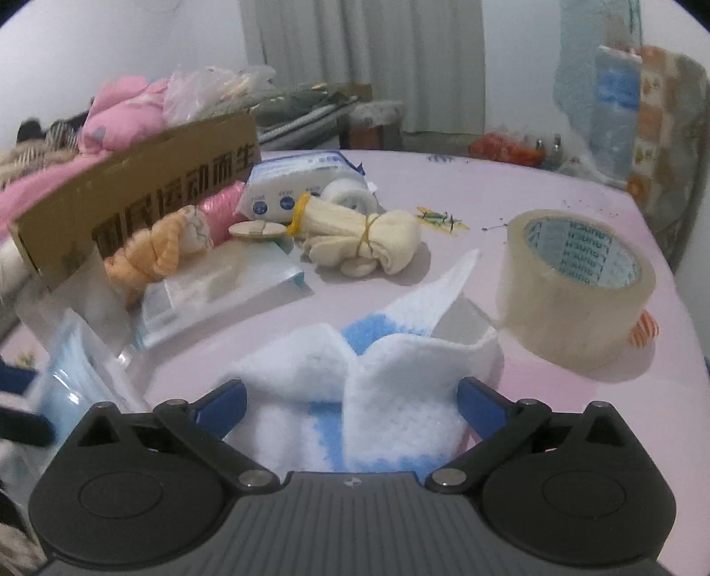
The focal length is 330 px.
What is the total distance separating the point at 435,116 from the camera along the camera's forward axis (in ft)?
7.771

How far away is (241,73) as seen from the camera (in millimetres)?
795

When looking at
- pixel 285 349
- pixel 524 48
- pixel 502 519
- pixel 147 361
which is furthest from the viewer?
pixel 524 48

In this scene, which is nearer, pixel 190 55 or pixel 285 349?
pixel 285 349

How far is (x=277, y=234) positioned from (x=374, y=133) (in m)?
1.498

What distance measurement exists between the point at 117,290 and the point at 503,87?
2.603 metres

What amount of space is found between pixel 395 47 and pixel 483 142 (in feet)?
3.948

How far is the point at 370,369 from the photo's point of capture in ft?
0.371

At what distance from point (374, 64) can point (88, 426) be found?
298.3 centimetres

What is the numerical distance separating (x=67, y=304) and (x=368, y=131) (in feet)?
5.163

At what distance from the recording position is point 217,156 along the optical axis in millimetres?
325

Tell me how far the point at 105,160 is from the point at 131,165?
22.2cm

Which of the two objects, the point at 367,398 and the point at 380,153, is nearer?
the point at 367,398

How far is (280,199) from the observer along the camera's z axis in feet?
0.943

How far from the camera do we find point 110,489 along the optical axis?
0.042m

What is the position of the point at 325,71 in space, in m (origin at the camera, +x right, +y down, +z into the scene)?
(-0.246, -2.072, 2.419)

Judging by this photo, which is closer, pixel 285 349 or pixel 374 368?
pixel 374 368

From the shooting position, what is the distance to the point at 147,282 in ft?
0.702

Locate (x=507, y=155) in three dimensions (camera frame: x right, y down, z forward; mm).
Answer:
(909, -879, 1669)

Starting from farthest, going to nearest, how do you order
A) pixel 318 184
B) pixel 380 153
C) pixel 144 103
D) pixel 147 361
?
pixel 144 103 > pixel 380 153 > pixel 318 184 > pixel 147 361

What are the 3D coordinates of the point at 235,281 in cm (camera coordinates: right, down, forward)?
(-8.4, -1.6, 22.8)

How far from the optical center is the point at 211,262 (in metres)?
0.235

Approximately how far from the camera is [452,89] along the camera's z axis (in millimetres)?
2160
